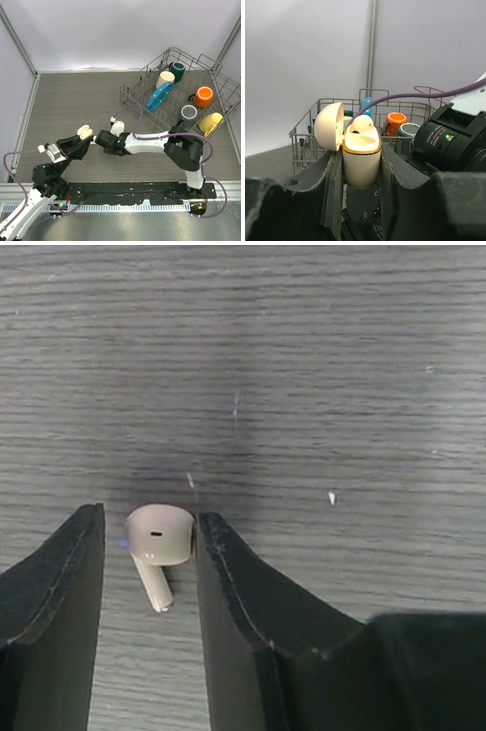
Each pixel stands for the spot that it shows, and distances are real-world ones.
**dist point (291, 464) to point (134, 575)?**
2in

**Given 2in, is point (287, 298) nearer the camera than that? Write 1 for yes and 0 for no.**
0

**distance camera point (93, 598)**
5in

